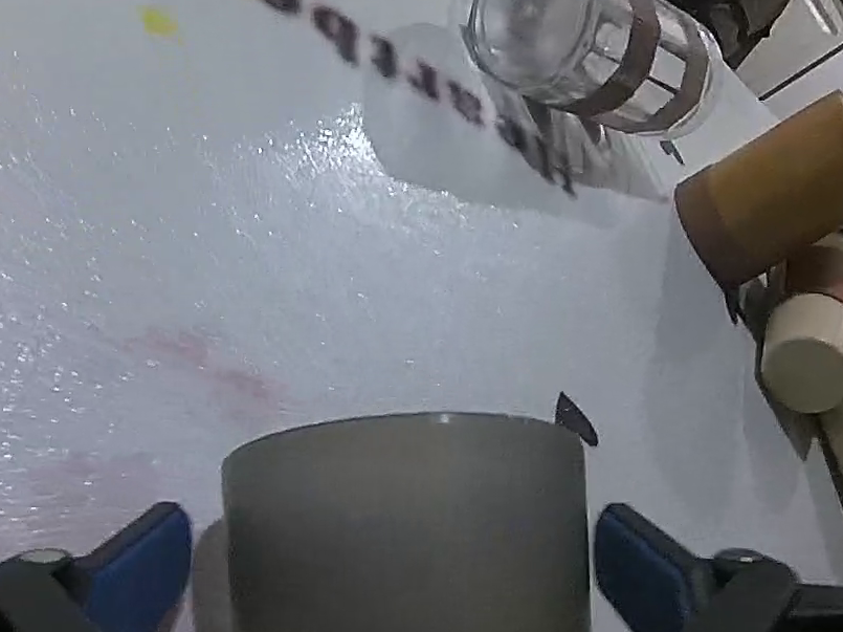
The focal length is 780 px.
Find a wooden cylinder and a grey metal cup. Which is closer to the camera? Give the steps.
Wooden cylinder: at (812, 172), depth ≈ 36.6 cm
Grey metal cup: at (404, 560), depth ≈ 10.8 cm
Depths: 10.8 < 36.6
Closer to the camera: grey metal cup
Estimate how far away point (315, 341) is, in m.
0.209
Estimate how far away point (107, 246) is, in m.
0.177
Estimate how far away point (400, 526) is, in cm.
11.0
